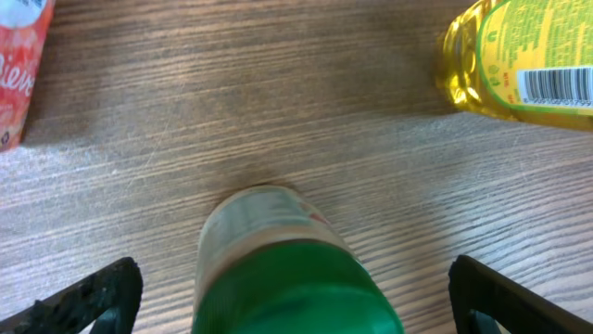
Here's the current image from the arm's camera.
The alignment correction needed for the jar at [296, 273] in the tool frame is 0.0 in to the right and 0.3 in up.
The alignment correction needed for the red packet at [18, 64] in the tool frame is 3.7 in to the left and 2.3 in up.
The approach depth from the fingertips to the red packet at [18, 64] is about 1.4 in.
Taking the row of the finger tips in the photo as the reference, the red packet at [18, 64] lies above it.
